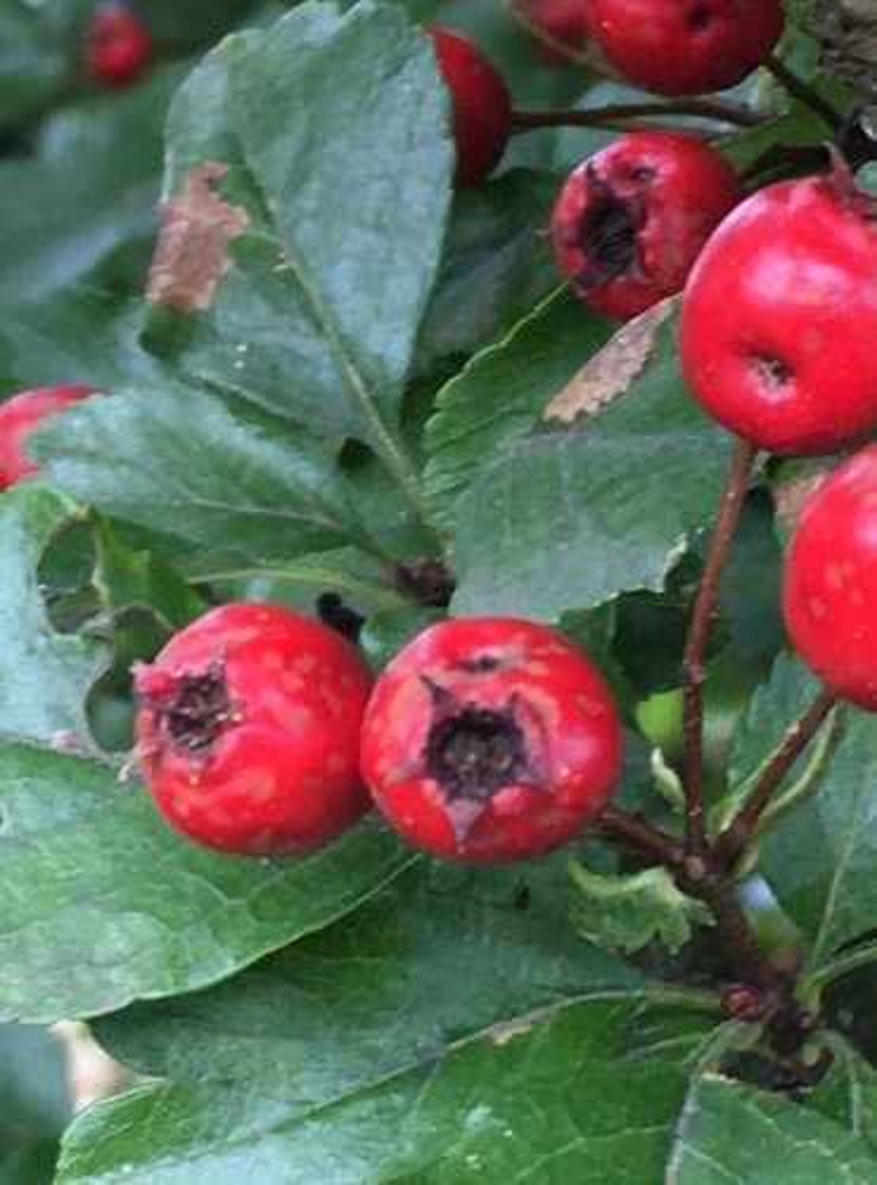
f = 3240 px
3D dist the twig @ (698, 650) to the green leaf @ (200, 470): 0.04 metres
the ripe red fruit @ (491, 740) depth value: 0.13 metres
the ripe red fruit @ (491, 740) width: 0.01 metres
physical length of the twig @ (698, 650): 0.02 metres
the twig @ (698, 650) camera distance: 0.14 metres
